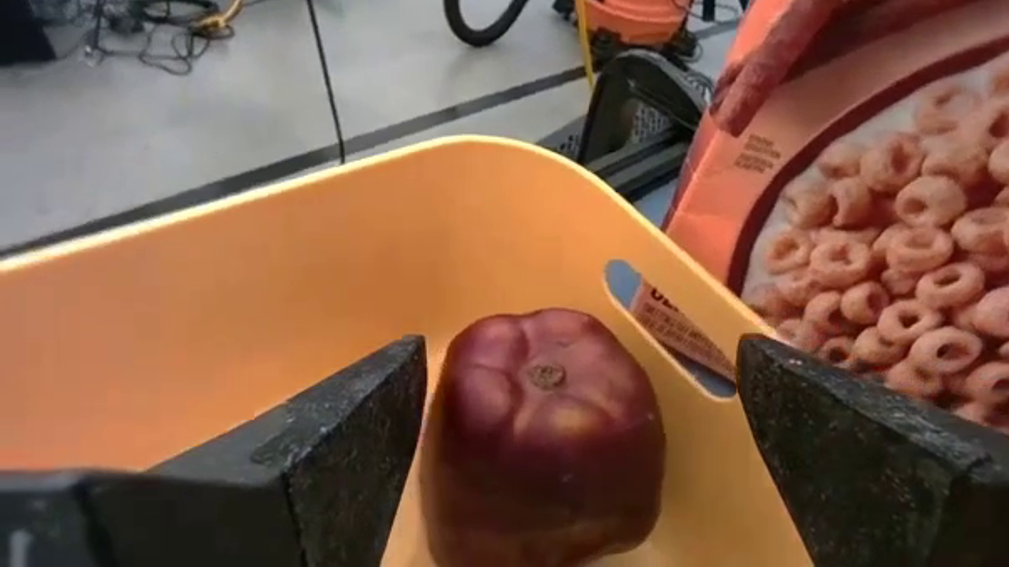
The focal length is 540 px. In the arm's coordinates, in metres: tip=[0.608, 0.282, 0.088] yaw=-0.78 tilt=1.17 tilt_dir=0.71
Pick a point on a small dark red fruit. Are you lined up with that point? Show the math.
Small dark red fruit: pixel (544, 439)
Where the gripper would land if it went straight down: (590, 366)
Gap right in the image ≈ -0.009 m
Gap up in the image ≈ -0.016 m
Image right, in the arm's axes = (cos(yaw), sin(yaw)) = (cos(-0.78), sin(-0.78)) = (0.711, -0.703)
Image up, in the arm's axes = (-sin(yaw), cos(yaw)) = (0.703, 0.711)
Move = gap right * image right + gap up * image up = -0.009 * (0.711, -0.703) + (-0.016) * (0.703, 0.711) = (-0.018, -0.005) m
Goal = tip + move = (0.608, 0.282) + (-0.018, -0.005) = (0.590, 0.277) m
Distance to move = sqrt((-0.018)^2 + (-0.005)^2) = 0.019 m
Lined up (within 0.02 m)? 0.019 < 0.02, so yes
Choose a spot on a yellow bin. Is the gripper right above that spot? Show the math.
Yellow bin: pixel (255, 288)
Where the gripper would land if it went straight down: (590, 366)
Gap right in the image ≈ -0.077 m
Gap up in the image ≈ 0.025 m
Image right, in the arm's axes = (cos(yaw), sin(yaw)) = (cos(-0.78), sin(-0.78)) = (0.711, -0.703)
Image up, in the arm's axes = (-sin(yaw), cos(yaw)) = (0.703, 0.711)
Move = gap right * image right + gap up * image up = -0.077 * (0.711, -0.703) + 0.025 * (0.703, 0.711) = (-0.037, 0.072) m
Goal = tip + move = (0.608, 0.282) + (-0.037, 0.072) = (0.571, 0.354) m
Distance to move = sqrt((-0.037)^2 + 0.072^2) = 0.081 m
Lined up (within 0.02 m)? 0.081 >= 0.02, so no
